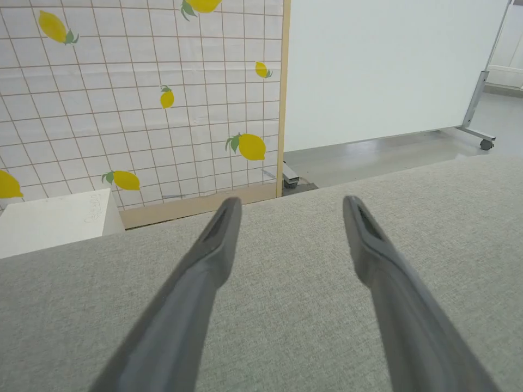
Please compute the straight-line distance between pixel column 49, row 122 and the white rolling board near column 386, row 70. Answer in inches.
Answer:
42.5
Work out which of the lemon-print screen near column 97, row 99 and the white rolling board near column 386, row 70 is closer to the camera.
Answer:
lemon-print screen
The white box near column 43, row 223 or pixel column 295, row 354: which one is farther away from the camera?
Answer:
white box near column 43, row 223
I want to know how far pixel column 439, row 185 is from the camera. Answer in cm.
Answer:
31.8
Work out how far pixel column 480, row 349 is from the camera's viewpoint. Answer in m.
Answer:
0.147
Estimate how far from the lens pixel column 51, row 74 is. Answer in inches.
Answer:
20.7
